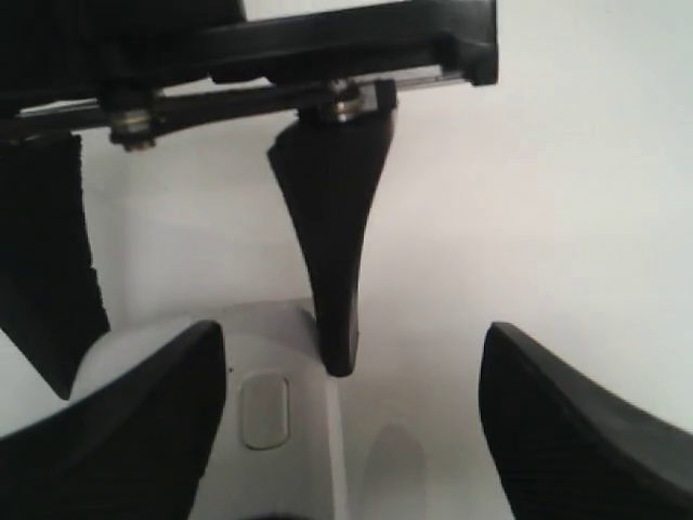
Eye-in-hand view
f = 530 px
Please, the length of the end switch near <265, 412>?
Maybe 1.9 centimeters.
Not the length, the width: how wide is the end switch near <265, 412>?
I'd say 1.3 centimeters.
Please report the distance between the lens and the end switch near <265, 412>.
Roughly 13.7 centimeters.
